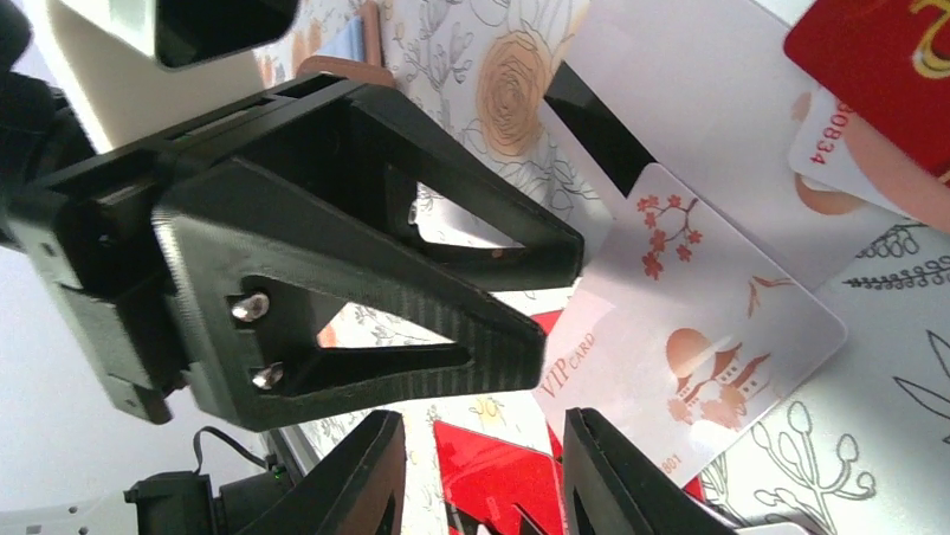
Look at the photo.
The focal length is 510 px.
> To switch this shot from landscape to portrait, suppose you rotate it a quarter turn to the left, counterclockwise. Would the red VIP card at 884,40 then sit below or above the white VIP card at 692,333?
above
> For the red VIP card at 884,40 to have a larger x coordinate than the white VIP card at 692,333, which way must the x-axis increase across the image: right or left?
right
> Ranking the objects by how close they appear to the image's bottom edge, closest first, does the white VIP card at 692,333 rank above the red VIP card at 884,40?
yes
